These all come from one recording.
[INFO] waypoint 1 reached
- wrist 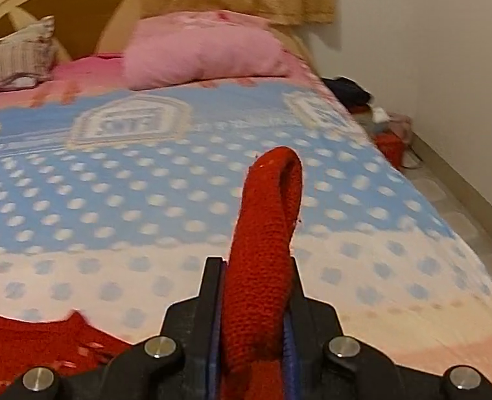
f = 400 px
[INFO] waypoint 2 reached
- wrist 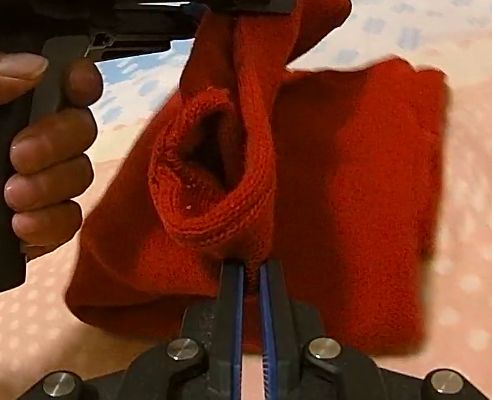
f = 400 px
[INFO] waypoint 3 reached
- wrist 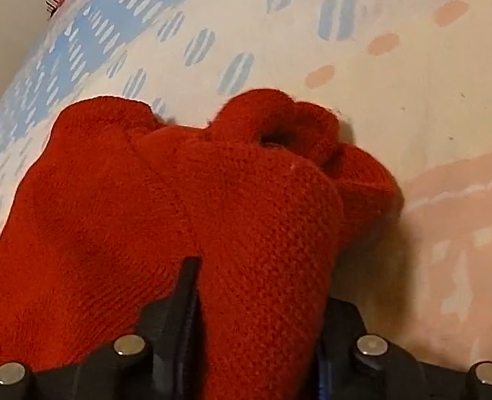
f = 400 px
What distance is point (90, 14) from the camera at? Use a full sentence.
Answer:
The range from the camera to point (90, 14) is 24.6 inches.
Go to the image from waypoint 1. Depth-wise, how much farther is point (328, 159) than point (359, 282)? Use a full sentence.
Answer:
How much farther point (328, 159) is than point (359, 282) from the camera: 10.8 inches.
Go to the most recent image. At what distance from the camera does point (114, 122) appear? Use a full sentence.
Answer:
Point (114, 122) has a depth from the camera of 8.0 inches.
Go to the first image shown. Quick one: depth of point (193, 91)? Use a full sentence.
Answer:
The camera's distance to point (193, 91) comes out to 45.8 inches.
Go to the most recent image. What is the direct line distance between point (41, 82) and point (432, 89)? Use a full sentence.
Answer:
A string stretched from point (41, 82) to point (432, 89) would measure 27.0 inches.
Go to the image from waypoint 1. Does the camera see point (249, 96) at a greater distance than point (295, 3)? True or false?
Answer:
false
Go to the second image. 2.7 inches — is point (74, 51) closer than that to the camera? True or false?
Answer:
false
